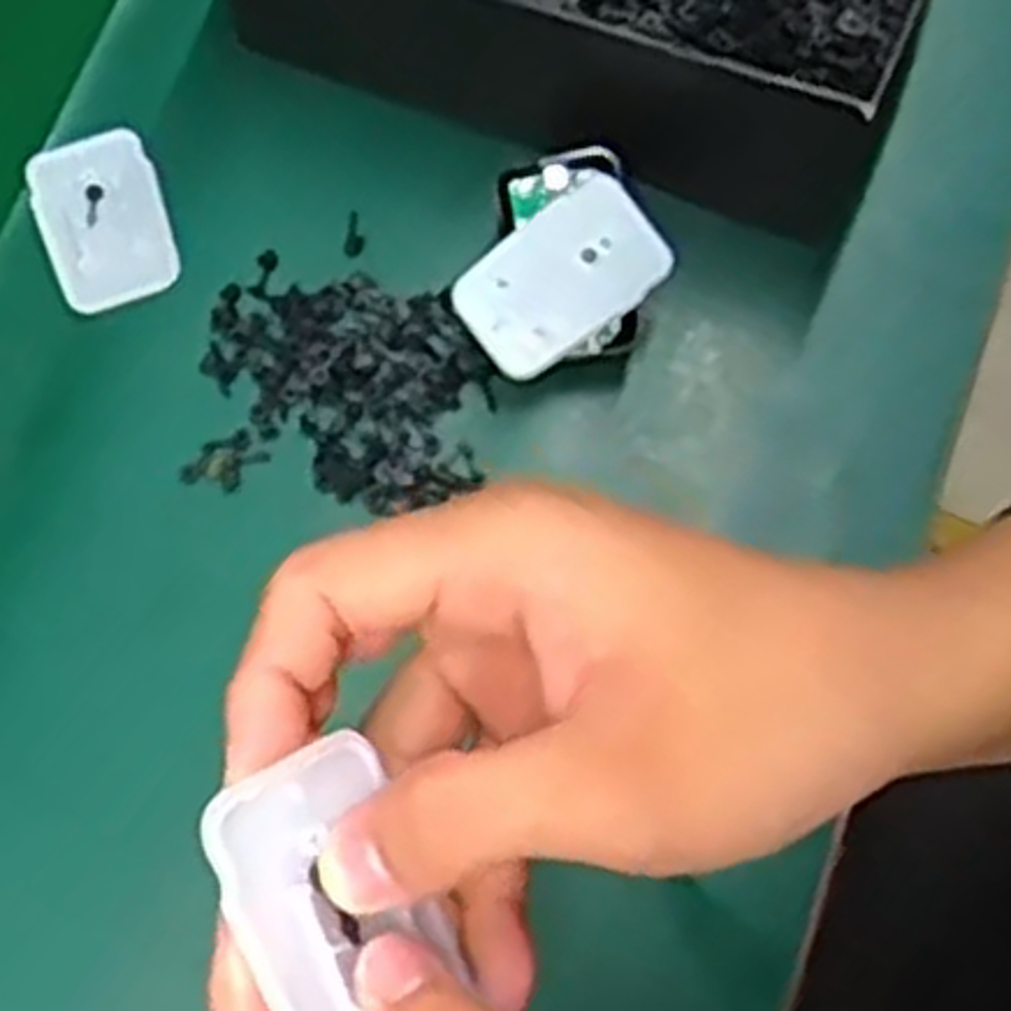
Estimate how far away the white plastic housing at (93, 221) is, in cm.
57.2
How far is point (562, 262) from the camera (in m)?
0.529
